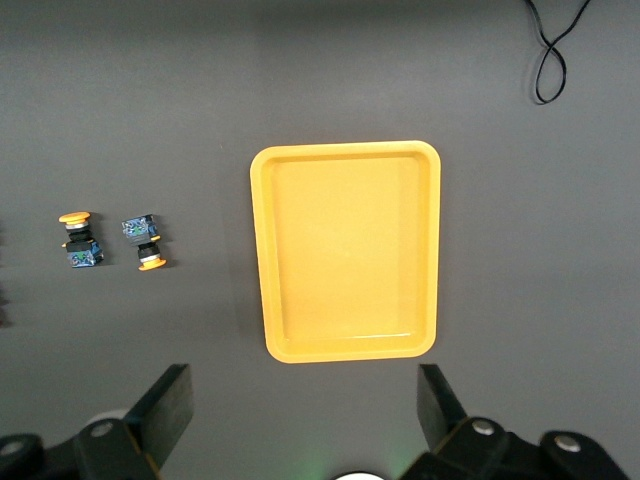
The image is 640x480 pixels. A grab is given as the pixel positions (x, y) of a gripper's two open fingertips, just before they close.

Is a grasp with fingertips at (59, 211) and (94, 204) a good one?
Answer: No

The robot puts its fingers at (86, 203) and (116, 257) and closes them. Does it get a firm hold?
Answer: No

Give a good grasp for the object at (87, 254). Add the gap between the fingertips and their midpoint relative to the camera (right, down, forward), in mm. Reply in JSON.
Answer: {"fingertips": [[68, 212], [101, 264]], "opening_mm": 90, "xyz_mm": [-361, -3, 583]}

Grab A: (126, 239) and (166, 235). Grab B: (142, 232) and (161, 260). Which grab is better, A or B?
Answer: A

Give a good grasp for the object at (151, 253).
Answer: [[132, 246], [166, 235]]

